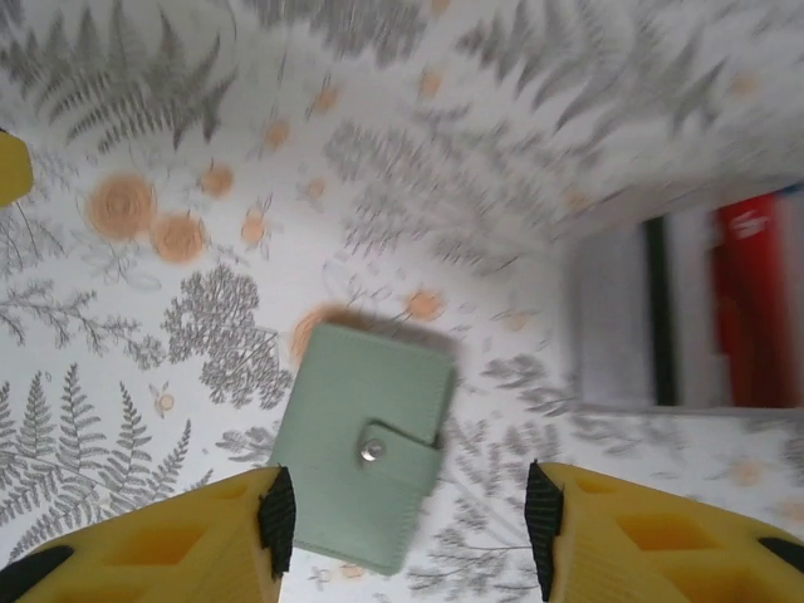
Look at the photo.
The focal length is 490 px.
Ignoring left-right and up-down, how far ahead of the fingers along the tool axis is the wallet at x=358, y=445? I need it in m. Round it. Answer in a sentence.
The approach depth from the fingertips to the wallet at x=358, y=445 is about 0.12 m.

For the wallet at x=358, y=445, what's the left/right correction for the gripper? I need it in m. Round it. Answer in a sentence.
Lining my fingers up with the wallet at x=358, y=445 takes a sideways move of 0.02 m to the left.

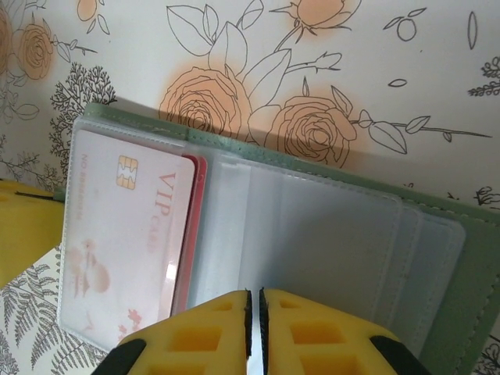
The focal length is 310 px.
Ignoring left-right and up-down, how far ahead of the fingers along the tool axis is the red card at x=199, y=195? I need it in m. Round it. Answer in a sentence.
The approach depth from the fingertips to the red card at x=199, y=195 is about 0.02 m.

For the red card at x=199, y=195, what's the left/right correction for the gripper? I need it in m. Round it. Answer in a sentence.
Lining my fingers up with the red card at x=199, y=195 takes a sideways move of 0.02 m to the left.

